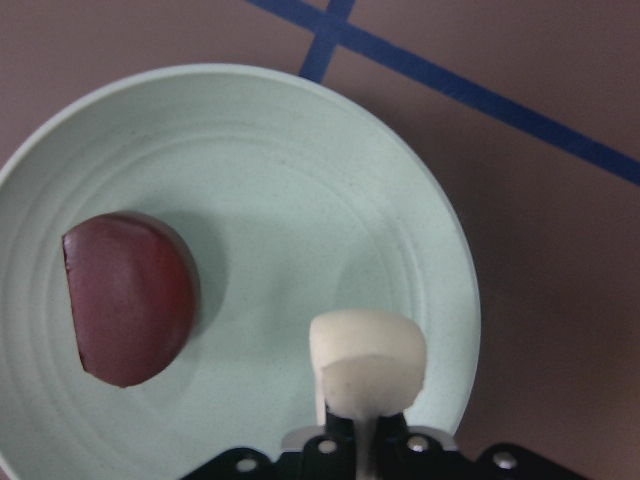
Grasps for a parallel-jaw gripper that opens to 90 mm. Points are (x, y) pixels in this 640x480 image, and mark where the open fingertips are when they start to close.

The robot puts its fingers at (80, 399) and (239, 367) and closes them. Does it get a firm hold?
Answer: No

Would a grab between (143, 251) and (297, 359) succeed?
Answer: No

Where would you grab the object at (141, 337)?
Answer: [[60, 303], [224, 278]]

